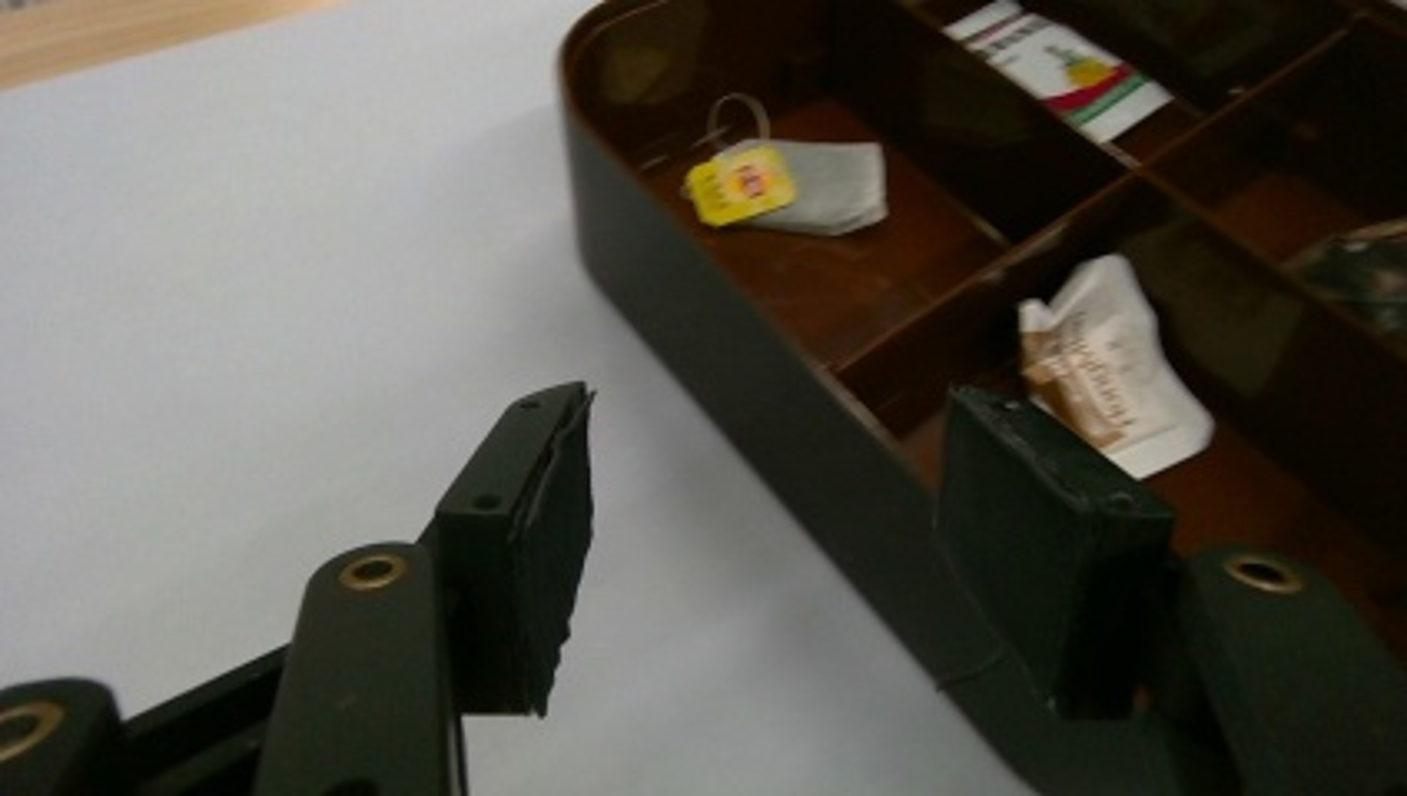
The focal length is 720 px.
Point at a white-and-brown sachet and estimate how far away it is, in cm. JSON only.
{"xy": [1113, 363], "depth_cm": 21.0}
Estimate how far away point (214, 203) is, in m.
0.233
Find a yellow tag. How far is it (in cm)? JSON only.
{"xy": [741, 184], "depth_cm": 24.4}
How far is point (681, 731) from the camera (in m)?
0.165
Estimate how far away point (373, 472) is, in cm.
19.1
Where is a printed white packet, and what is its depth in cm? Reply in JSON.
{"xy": [1063, 64], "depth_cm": 28.7}
